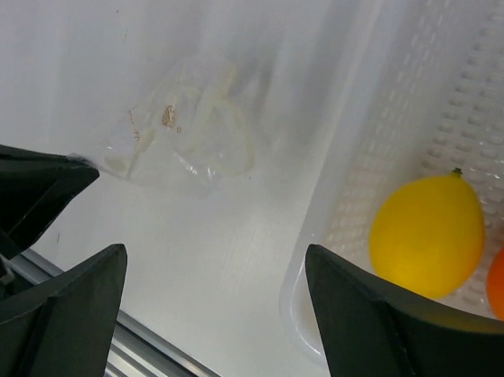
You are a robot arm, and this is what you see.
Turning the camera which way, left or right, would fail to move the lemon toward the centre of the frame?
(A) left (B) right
(A)

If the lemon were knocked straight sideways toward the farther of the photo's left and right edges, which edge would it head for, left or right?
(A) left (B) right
(A)

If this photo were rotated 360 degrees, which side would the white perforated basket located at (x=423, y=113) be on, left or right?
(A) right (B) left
(A)

